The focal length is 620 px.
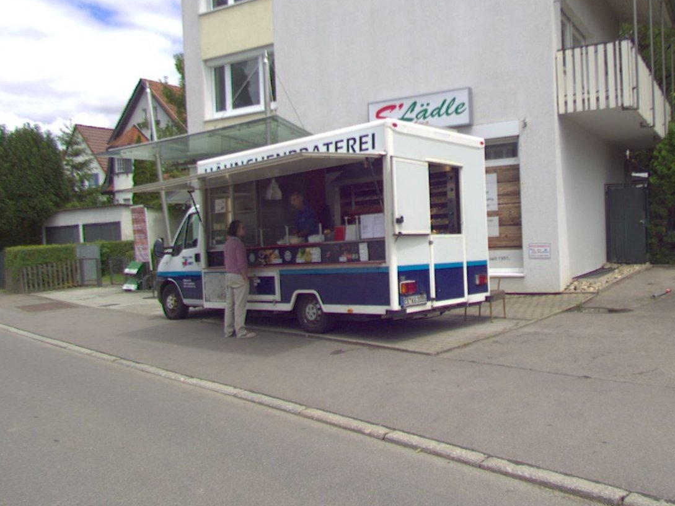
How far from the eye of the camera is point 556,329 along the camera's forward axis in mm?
8455

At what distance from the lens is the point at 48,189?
27.1 metres

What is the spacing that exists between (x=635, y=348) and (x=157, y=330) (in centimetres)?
771

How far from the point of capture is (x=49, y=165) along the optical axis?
89.0 ft

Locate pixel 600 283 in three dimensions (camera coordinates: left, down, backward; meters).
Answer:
(-5.39, 0.61, -12.13)

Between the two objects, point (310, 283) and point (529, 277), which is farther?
point (529, 277)

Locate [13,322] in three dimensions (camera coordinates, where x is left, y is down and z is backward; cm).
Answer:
(656, 139, -1356)

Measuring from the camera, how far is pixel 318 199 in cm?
1157

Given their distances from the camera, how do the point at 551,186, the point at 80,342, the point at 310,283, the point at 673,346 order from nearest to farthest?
the point at 673,346
the point at 310,283
the point at 80,342
the point at 551,186

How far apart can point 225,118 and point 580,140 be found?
29.3 feet

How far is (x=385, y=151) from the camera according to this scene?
7.62m

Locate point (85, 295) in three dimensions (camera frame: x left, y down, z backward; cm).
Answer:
(704, 116, -1848)

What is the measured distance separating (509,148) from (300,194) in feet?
17.6

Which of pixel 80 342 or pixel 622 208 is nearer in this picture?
pixel 80 342

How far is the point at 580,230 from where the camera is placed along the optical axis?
1318 centimetres

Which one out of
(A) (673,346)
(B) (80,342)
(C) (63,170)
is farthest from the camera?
(C) (63,170)

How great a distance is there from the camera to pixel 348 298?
26.8 feet

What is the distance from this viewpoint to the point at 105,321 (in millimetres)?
12426

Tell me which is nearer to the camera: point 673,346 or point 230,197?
point 673,346

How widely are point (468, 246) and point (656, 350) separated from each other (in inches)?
117

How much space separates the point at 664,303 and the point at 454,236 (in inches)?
176

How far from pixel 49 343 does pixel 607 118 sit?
11301mm

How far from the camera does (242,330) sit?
937 cm
